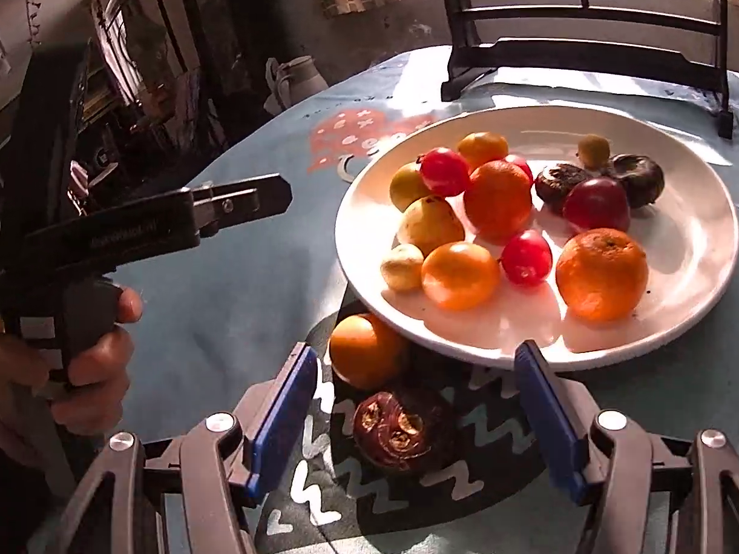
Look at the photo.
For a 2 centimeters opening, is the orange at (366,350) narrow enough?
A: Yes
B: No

B

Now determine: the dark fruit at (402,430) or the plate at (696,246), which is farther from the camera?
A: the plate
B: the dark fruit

A

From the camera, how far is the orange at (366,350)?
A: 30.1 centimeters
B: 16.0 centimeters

B

